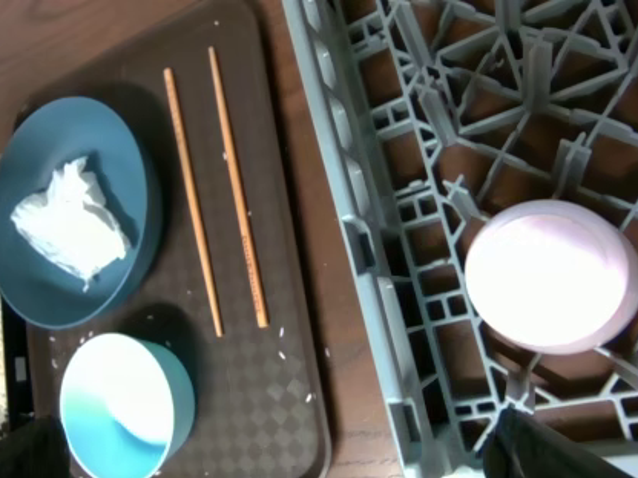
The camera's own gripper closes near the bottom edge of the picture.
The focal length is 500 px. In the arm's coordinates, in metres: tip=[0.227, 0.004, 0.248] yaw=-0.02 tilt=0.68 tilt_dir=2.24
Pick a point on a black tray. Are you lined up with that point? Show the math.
Black tray: pixel (252, 458)
Going straight down, the gripper lands at: (451, 355)
Error right in the image ≈ -0.148 m
Error up in the image ≈ -0.086 m
Image right, in the arm's axes = (cos(yaw), sin(yaw)) = (cos(-0.02), sin(-0.02)) = (1.000, -0.020)
Image up, in the arm's axes = (-sin(yaw), cos(yaw)) = (0.020, 1.000)
Move = error right * image right + error up * image up = -0.148 * (1.000, -0.020) + (-0.086) * (0.020, 1.000) = (-0.150, -0.083) m
New position = tip + move = (0.227, 0.004) + (-0.150, -0.083) = (0.077, -0.079) m
Distance to move = sqrt((-0.150)^2 + (-0.083)^2) = 0.171 m
Lined up (within 0.02 m)? 0.171 >= 0.02, so no
